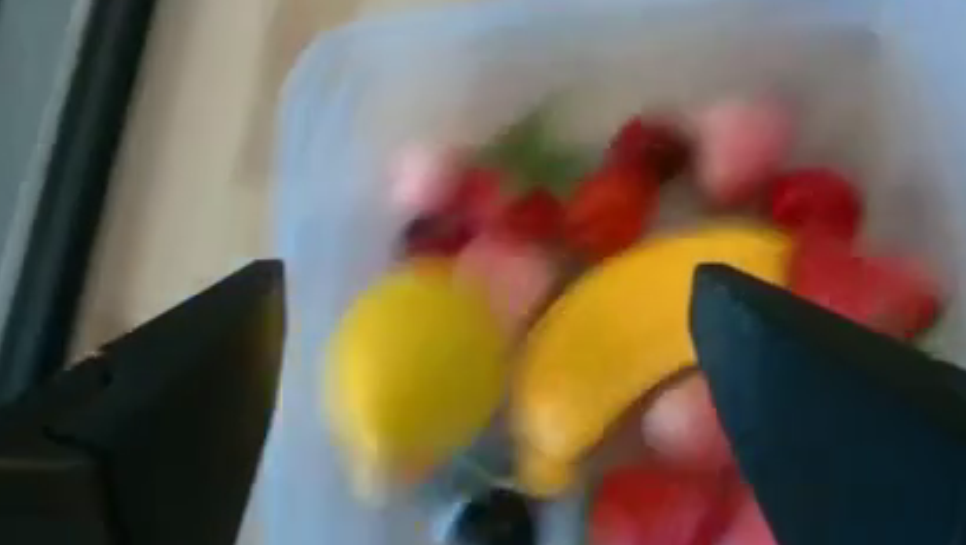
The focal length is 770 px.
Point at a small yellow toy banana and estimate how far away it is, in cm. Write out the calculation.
Pixel: (627, 345)
Opposite edges: (515, 443), (740, 222)
Size in the image = sqrt((740 - 515)^2 + (443 - 222)^2) = 315 px
Physical size: about 8.8 cm
Distance = focal length * physical size / size in the image = 770 * 8.8 / 315 = 21.5 cm
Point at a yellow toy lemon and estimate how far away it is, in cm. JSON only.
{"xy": [413, 371], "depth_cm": 19.6}
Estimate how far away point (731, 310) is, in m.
0.09
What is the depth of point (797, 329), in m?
0.08
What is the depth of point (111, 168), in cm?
30.6
